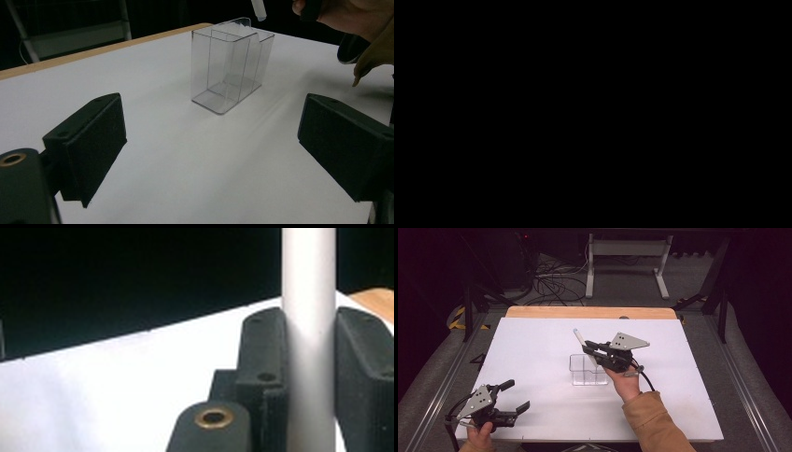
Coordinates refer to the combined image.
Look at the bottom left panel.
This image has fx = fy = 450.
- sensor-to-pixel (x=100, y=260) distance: 81.8 cm
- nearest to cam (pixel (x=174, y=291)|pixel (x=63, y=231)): pixel (x=63, y=231)
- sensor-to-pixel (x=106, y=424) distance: 38.9 cm
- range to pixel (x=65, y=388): 43.9 cm
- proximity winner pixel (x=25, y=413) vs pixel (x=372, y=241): pixel (x=25, y=413)
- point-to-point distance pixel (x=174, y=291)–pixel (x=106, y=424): 53.7 cm
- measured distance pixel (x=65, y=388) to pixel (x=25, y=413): 4.2 cm
